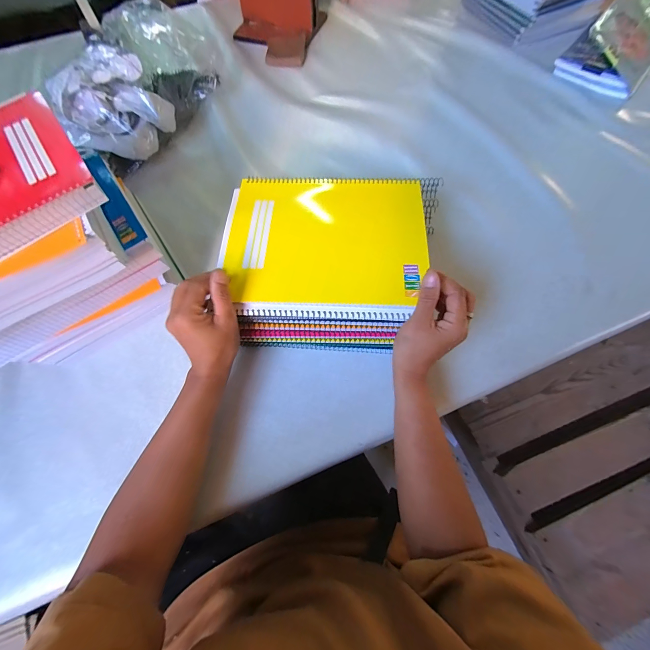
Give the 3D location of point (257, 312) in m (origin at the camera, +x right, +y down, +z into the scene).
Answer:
(-0.078, -0.015, 0.349)

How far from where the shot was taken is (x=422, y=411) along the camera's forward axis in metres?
0.33

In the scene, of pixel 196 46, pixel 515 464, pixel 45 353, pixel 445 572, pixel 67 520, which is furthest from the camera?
pixel 515 464

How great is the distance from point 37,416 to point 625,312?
0.80 metres

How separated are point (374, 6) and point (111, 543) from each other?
1.27 m

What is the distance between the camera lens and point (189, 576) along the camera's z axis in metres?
0.42

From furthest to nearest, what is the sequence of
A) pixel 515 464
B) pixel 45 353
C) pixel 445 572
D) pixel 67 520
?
pixel 515 464
pixel 45 353
pixel 67 520
pixel 445 572

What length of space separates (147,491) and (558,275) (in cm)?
59.4

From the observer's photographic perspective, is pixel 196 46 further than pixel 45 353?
Yes

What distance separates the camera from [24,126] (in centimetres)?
32.0

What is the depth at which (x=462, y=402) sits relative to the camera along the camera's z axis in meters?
0.38

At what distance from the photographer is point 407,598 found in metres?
0.25

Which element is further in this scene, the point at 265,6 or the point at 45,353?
the point at 265,6

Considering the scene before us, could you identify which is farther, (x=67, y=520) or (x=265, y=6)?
(x=265, y=6)

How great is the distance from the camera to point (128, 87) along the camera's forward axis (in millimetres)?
537

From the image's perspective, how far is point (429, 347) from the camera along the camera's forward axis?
31.8 centimetres

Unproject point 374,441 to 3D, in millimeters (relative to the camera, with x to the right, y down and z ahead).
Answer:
(59, 140, 362)

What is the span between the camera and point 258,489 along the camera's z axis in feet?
1.13

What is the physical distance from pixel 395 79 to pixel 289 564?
959 millimetres

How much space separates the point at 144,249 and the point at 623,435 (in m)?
1.34

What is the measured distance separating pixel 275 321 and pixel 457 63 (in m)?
0.75

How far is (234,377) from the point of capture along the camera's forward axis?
0.40 m

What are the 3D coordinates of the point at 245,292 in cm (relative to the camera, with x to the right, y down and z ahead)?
(-9.3, -3.8, 35.4)
